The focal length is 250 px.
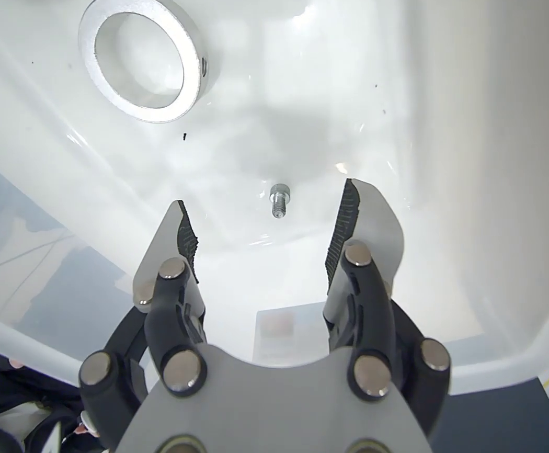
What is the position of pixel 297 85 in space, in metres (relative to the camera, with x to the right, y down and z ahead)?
(0.009, -0.065, 0.110)

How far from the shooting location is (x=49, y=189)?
0.543 feet

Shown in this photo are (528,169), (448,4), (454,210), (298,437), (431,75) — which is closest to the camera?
(298,437)

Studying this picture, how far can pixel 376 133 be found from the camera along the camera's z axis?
126mm

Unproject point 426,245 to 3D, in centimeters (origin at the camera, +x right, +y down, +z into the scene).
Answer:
(11.5, 1.5, 18.9)

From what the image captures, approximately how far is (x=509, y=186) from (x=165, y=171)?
8.20 inches

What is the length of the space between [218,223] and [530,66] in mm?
192

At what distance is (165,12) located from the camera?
7.9cm

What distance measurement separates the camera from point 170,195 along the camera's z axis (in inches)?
6.45

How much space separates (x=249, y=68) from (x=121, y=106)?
59 millimetres

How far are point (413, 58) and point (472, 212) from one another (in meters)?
0.115

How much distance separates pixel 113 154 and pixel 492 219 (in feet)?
0.792

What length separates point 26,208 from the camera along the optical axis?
181 mm

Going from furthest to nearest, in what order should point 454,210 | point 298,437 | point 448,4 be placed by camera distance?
1. point 454,210
2. point 448,4
3. point 298,437

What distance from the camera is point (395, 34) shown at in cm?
9.3

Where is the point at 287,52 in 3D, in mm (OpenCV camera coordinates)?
(5, -75, 100)

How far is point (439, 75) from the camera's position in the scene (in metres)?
0.103

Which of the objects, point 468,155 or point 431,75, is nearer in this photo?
point 431,75

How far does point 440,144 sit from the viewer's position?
12.9 cm

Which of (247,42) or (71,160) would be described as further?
(71,160)

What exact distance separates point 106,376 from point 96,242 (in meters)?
0.170

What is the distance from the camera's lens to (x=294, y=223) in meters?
0.178

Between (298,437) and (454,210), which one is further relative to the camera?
(454,210)
